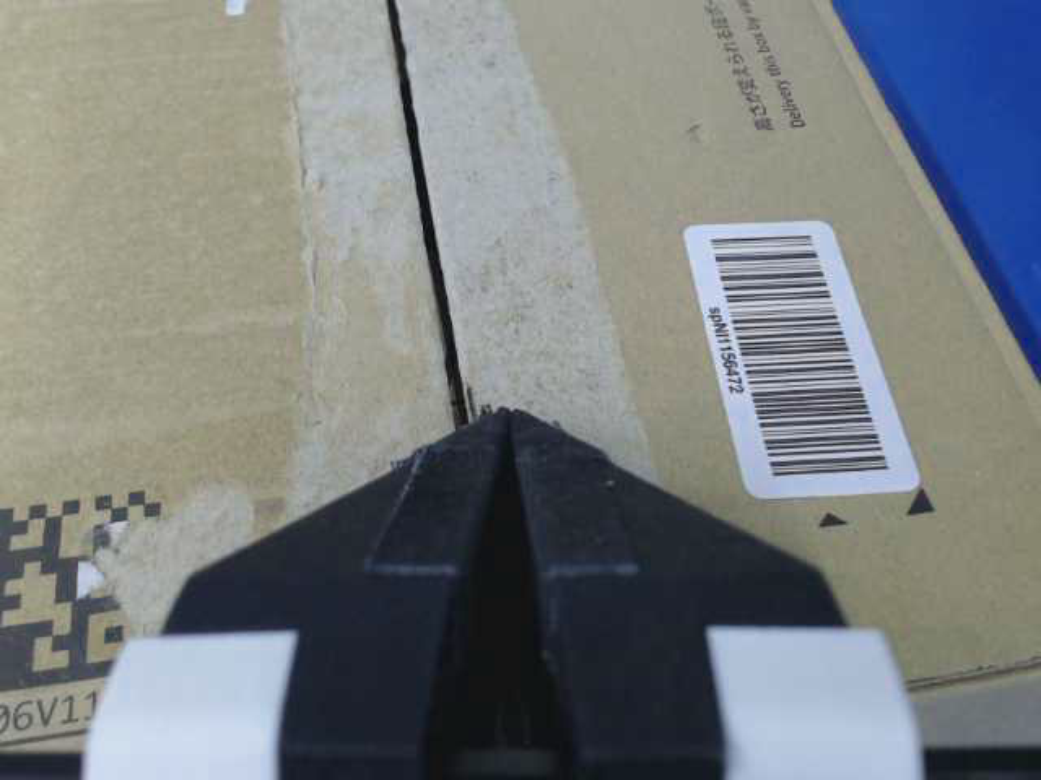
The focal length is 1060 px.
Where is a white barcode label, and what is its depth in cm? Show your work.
Position in the image: (797, 359)
Edges: (767, 223), (834, 494)
Size in the image = √((834 - 767)² + (494 - 223)²) = 279 px
Real size ≈ 4.9 cm
Depth = focal length × real size / size in the image = 1060 × 4.9 / 279 = 18.6 cm
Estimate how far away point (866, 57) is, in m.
0.211
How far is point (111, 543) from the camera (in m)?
0.150
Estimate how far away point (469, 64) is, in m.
0.206
